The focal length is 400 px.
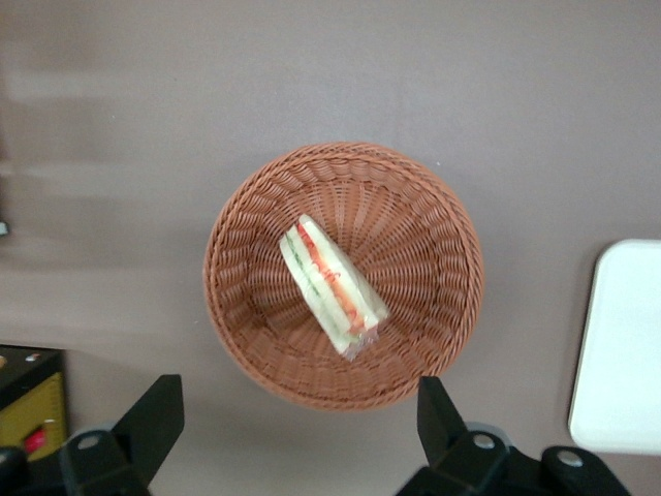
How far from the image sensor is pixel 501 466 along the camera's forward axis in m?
0.095

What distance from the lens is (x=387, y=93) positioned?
0.432 metres

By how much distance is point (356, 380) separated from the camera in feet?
1.530

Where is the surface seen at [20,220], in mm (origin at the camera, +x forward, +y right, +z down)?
(473, -373, -39)

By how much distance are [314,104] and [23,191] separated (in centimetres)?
35.5

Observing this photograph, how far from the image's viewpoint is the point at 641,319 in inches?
18.54

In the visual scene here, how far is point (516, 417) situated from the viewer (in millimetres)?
504

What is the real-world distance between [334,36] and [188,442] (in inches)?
20.78

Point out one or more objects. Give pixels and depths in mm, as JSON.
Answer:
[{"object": "basket", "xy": [248, 207], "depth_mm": 417}]

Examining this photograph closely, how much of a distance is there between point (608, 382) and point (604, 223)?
0.650ft

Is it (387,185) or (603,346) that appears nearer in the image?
(387,185)

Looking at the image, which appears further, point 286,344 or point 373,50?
point 286,344

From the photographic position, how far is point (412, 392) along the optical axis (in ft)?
1.449

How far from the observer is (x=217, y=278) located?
427 mm

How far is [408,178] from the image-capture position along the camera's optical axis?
400mm

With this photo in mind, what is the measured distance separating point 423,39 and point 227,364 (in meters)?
0.438

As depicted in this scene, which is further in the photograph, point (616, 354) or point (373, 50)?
point (616, 354)

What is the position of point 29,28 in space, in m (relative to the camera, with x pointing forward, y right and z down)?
(0.431, -0.327, -0.242)
